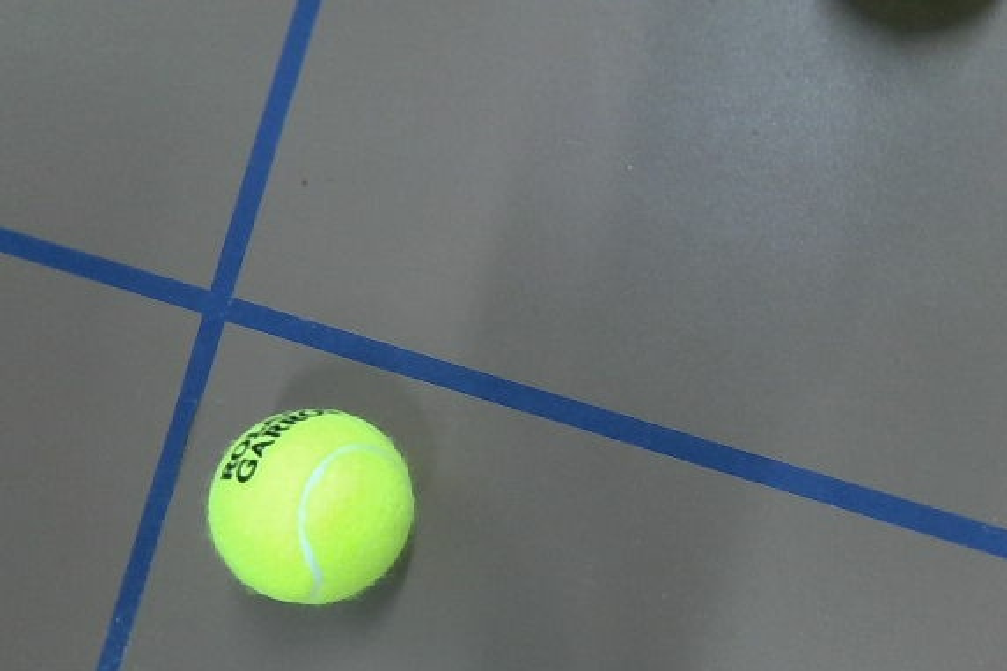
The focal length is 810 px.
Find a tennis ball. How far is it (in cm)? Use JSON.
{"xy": [310, 501], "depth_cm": 26.2}
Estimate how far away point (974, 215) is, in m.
0.30
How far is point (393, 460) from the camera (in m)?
0.29
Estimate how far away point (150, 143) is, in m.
0.34
